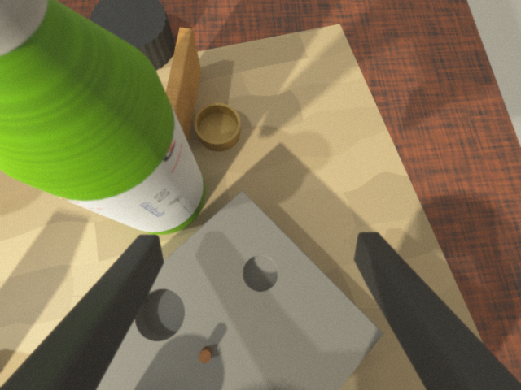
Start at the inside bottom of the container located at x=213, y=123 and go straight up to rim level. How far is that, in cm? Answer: 1 centimeter
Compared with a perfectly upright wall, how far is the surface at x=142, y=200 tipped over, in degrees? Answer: 0 degrees
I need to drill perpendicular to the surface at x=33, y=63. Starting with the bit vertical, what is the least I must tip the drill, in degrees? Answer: 62 degrees
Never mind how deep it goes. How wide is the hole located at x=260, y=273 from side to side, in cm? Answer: 2 centimeters
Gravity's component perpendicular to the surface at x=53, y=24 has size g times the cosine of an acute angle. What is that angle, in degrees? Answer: 64 degrees
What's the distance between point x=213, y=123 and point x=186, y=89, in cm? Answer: 3 centimeters
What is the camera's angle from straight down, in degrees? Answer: 16 degrees
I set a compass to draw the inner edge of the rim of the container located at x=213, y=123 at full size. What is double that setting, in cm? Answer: 3 centimeters
